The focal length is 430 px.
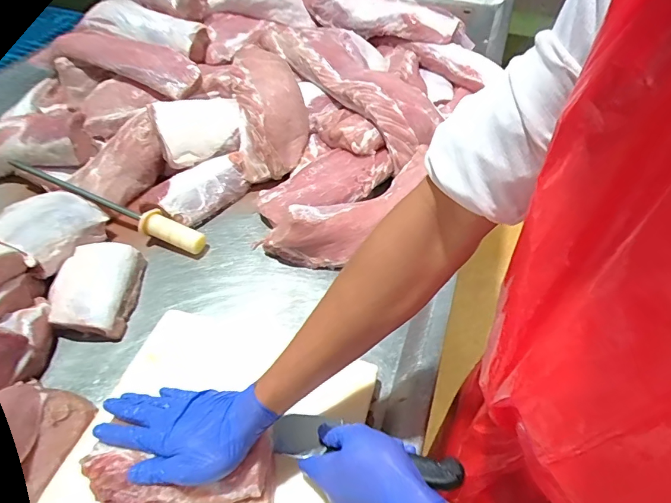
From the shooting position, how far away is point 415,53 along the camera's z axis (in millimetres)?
979

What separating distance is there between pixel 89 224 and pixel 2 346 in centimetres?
22.7

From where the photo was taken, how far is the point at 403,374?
0.555 meters

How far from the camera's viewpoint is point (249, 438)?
395 mm

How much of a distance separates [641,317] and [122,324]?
60.5cm

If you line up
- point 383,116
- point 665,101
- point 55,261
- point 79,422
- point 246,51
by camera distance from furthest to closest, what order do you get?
1. point 246,51
2. point 383,116
3. point 55,261
4. point 79,422
5. point 665,101

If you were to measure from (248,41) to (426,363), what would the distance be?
0.779 metres

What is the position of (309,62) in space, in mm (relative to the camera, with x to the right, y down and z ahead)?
(-50, -360, 815)

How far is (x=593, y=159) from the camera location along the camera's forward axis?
207mm

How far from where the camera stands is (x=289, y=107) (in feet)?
2.612

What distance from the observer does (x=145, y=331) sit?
23.95 inches

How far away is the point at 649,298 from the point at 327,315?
0.244 m

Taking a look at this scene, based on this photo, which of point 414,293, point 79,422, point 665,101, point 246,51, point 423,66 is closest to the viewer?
point 665,101

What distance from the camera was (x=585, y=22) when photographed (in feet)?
0.780

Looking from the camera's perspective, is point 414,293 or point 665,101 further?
point 414,293

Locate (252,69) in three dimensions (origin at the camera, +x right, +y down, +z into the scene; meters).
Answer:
(-0.156, -0.341, 0.798)

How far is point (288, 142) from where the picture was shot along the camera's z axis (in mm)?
798

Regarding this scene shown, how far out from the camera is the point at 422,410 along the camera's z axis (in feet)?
1.672

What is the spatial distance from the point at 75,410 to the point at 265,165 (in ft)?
1.582

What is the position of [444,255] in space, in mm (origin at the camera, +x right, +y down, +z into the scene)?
(90, 4, 352)

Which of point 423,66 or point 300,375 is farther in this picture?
point 423,66

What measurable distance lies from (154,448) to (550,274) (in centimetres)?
38.7

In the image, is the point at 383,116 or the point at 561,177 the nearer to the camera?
the point at 561,177
